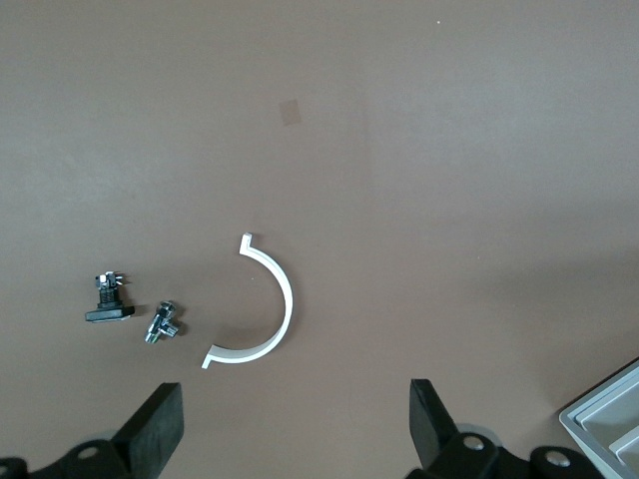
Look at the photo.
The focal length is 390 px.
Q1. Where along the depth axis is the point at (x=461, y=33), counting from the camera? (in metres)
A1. The camera is 0.47 m from the point at (x=461, y=33).

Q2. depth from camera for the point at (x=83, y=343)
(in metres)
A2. 0.54 m.

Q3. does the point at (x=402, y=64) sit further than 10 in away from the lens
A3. Yes

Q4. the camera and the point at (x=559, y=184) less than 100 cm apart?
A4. Yes

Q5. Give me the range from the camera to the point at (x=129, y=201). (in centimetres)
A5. 51 cm.

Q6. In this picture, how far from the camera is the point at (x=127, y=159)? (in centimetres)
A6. Somewhere near 50 cm.

